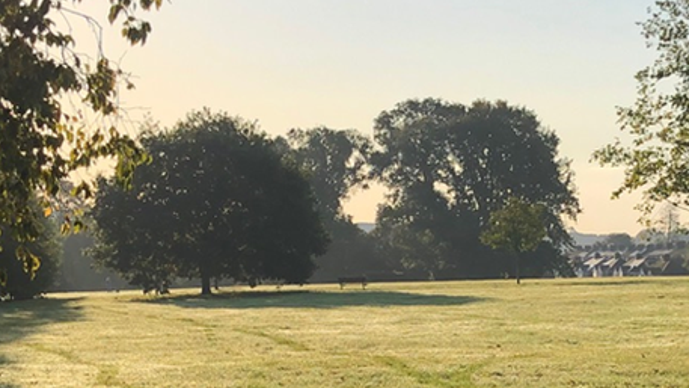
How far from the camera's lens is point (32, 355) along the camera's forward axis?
2891 centimetres

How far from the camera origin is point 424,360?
2599 centimetres

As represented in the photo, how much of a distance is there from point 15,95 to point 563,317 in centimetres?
3650

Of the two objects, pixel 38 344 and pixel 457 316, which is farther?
pixel 457 316

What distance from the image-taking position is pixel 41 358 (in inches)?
1100

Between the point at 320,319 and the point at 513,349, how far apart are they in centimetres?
1685

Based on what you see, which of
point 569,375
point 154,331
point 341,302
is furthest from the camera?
point 341,302

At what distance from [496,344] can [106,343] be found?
1174 centimetres

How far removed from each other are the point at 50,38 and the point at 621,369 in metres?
18.4

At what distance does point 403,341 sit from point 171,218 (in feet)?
162

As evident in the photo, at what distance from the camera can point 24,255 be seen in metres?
8.29

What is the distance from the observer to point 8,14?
24.9 feet

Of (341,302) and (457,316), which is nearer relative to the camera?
(457,316)

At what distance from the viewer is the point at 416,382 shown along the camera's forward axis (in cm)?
2166

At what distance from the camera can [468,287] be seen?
3190 inches

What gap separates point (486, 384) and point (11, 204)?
47.2 ft

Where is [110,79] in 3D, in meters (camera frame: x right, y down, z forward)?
(-1.90, -0.93, 8.61)

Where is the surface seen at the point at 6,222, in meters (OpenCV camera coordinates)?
(-2.70, 0.24, 8.39)

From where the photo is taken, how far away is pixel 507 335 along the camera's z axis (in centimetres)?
3286

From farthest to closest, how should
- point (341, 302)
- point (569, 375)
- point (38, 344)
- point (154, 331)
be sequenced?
point (341, 302), point (154, 331), point (38, 344), point (569, 375)

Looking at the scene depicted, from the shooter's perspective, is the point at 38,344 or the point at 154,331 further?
the point at 154,331

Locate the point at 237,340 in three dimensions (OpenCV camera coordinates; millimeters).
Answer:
(-3343, 4540, 33574)

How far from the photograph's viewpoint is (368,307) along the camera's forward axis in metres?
53.9
